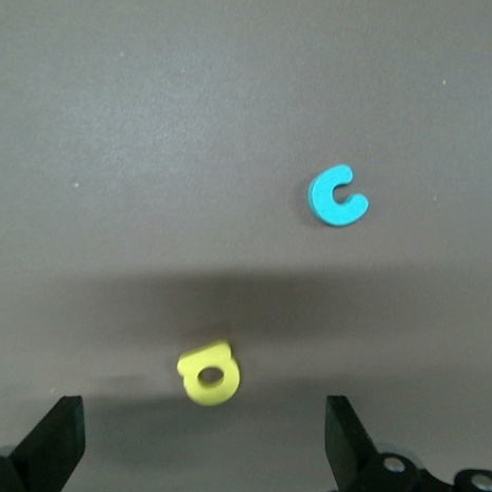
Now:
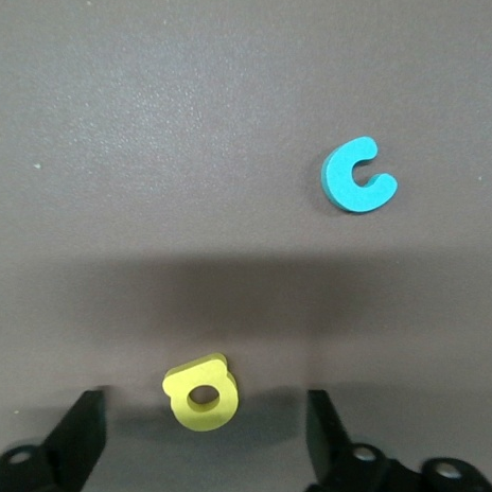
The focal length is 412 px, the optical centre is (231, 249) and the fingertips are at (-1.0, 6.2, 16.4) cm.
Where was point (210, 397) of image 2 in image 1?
[215, 377]
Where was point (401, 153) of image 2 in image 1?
[372, 177]
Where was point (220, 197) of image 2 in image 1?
[226, 212]
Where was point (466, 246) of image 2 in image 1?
[425, 254]
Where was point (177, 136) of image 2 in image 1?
[191, 162]
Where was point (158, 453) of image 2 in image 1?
[171, 425]
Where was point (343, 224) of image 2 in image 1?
[325, 234]
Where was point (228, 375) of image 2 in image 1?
[231, 359]
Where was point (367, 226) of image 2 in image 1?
[345, 236]
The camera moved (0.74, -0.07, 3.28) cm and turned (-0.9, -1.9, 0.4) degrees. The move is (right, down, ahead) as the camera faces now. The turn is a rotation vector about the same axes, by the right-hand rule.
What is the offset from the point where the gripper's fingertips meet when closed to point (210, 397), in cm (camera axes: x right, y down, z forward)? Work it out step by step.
Match in image 1: (215, 377)
Lens distortion: small
Corrected for the turn = (215, 377) rotated by (0.9, 1.9, -0.4) degrees = (230, 370)
Disparity in y = 370 - 397 = -27 px
Pixels from centre = 370 - 249 = 121 px
Depth = (focal length * move down - pixels from centre * move ahead) / disparity = (412 * (-0.07) - 121 * 3.28) / (-27) = (-28.84 - 396.88) / (-27) = -425.72 / (-27) = 15.8 cm
Right of the camera = (x - centre x) * depth / focal length = (210 - 231) * 15.8 / 412 = -0.8 cm
Down from the camera = (y - centre y) * depth / focal length = (397 - 249) * 15.8 / 412 = 5.7 cm
Offset = (right, down, depth) - fingertips = (-0.8, 5.7, 15.8) - (-1.0, 6.2, 16.4) = (0.2, -0.5, -0.6) cm
Between the fingers? yes
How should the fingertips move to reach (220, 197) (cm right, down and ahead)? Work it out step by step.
Match in image 1: (226, 212)
Lens distortion: small
Corrected for the turn = (226, 212) rotated by (0.9, 1.9, -0.4) degrees = (239, 205)
Disparity in x = 239 - 220 = 19 px
Pixels from centre = 239 - 231 = 8 px
Depth = (focal length * move right - pixels from centre * move ahead) / disparity = (412 * 0.74 - 8 * 3.28) / 19 = (304.88 - 26.24) / 19 = 278.64 / 19 = 14.7 cm
Right of the camera = (x - centre x) * depth / focal length = (220 - 231) * 14.7 / 412 = -0.4 cm
Down from the camera = (y - centre y) * depth / focal length = (197 - 249) * 14.7 / 412 = -1.9 cm
Offset = (right, down, depth) - fingertips = (-0.4, -1.9, 14.7) - (-1.0, 6.2, 16.4) = (0.6, -8.1, -1.7) cm
Between the fingers? no
